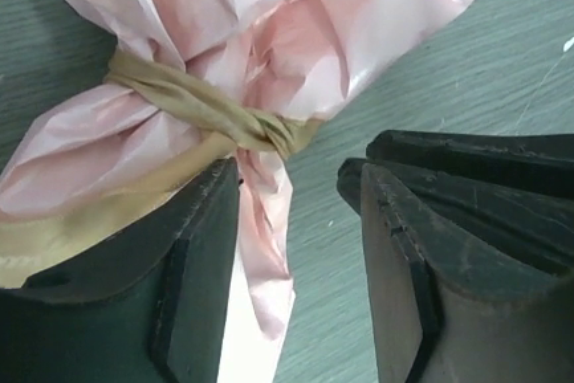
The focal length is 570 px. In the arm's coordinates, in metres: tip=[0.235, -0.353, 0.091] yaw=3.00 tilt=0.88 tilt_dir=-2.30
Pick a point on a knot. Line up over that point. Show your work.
Knot: at (263, 133)
Going straight down, the gripper lands at: (256, 161)
Gap right in the image ≈ 0.002 m
Gap up in the image ≈ 0.009 m
Image right, in the arm's axes = (cos(yaw), sin(yaw)) = (cos(3.00), sin(3.00)) = (-0.990, 0.141)
Image up, in the arm's axes = (-sin(yaw), cos(yaw)) = (-0.141, -0.990)
Move = gap right × image right + gap up × image up = 0.002 × (-0.990, 0.141) + 0.009 × (-0.141, -0.990) = (-0.003, -0.009) m
Goal = tip + move = (0.235, -0.353) + (-0.003, -0.009) = (0.232, -0.362) m
Length of the move = √((-0.003)² + (-0.009)²) = 0.009 m
Lined up already (within 0.02 m)? 0.009 < 0.02, so yes
